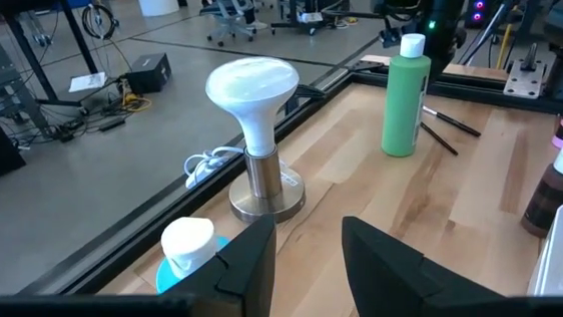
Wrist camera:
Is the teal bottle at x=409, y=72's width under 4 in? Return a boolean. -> true
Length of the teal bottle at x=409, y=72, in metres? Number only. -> 0.162
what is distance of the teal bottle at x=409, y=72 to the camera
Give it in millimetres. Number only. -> 397
